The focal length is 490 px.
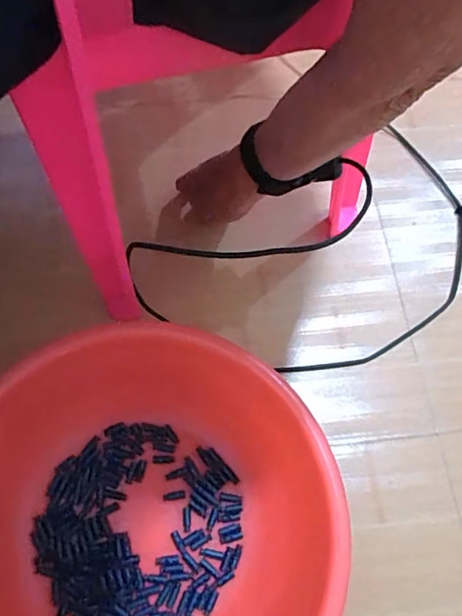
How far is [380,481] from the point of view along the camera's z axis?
523mm

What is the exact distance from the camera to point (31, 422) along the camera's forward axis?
46.6 centimetres

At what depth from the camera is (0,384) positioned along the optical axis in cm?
43.4

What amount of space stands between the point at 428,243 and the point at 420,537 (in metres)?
0.352

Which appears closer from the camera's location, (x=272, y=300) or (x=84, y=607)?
(x=84, y=607)

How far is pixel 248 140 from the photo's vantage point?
1.514 feet

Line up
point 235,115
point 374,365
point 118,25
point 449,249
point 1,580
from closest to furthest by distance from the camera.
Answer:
1. point 118,25
2. point 1,580
3. point 374,365
4. point 449,249
5. point 235,115

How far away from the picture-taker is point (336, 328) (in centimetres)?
59.0

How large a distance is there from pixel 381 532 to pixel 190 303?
0.326 meters

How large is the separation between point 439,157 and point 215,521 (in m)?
0.563

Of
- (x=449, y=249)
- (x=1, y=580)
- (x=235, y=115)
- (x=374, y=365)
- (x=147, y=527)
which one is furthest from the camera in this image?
(x=235, y=115)

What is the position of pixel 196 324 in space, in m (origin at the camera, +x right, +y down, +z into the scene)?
(-0.042, 0.021, 0.581)

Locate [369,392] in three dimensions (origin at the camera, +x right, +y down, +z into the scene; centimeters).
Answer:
(15.8, 9.8, 56.4)

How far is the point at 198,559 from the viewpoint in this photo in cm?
47.6

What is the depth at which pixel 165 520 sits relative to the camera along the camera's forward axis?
489mm

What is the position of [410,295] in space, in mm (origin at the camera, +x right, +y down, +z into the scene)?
(218, -14, 608)

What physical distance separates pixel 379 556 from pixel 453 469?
0.408 ft

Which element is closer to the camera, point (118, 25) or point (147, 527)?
point (118, 25)

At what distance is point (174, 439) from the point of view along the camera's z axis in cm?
52.1

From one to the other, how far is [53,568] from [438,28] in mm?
524

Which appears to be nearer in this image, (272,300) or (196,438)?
(196,438)

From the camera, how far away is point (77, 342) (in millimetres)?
462

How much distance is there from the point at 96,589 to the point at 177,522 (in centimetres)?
9.9
